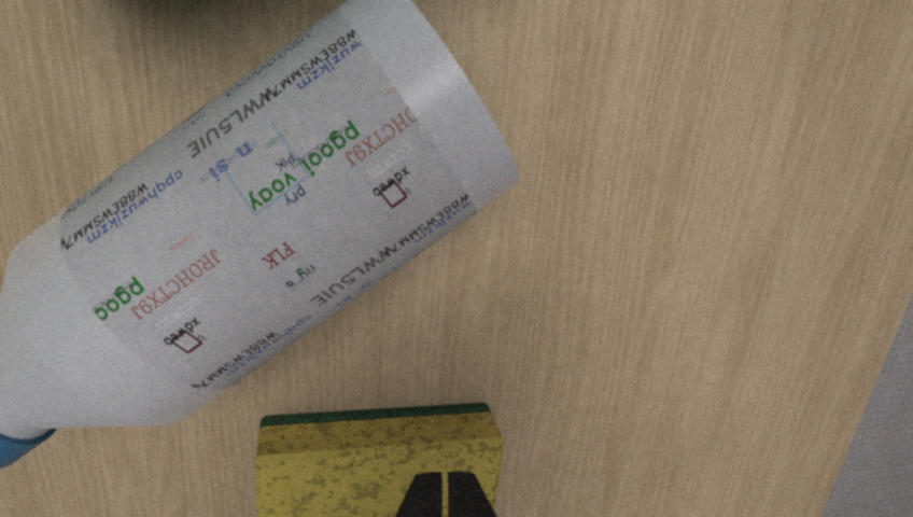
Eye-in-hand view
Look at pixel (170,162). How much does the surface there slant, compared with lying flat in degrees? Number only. 57
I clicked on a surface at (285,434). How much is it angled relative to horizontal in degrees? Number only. 90
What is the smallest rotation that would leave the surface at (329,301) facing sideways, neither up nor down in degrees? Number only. 48
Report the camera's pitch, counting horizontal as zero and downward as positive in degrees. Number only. 64
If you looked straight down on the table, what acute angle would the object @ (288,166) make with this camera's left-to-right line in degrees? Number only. 33
